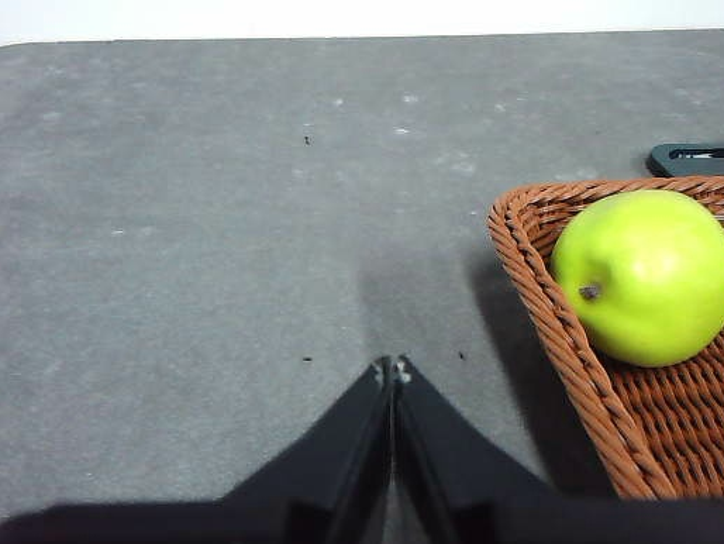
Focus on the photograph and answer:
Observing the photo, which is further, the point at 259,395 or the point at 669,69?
the point at 669,69

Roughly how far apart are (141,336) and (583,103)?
0.440 metres

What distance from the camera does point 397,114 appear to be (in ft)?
1.804

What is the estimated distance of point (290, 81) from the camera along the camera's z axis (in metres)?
0.619

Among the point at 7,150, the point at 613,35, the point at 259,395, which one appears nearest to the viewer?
the point at 259,395

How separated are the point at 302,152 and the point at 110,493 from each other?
300mm

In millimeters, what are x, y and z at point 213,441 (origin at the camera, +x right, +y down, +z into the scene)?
(-61, 70, 269)

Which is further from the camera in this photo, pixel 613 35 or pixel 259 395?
pixel 613 35

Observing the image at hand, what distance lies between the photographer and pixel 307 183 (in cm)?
44.9

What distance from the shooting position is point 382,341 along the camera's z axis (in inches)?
12.50

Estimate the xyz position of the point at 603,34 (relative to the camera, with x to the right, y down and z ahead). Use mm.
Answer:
(291, -287, 752)

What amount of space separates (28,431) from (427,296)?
194 mm

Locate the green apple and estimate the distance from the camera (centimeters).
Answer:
(648, 276), 23.8 centimeters

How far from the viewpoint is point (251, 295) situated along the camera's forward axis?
1.140ft

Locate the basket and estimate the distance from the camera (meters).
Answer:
[565, 319], 0.227 meters

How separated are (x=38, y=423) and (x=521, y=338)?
8.66 inches

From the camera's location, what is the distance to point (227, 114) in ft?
1.799

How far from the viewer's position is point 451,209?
422mm

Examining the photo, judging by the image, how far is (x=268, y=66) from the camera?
651 millimetres
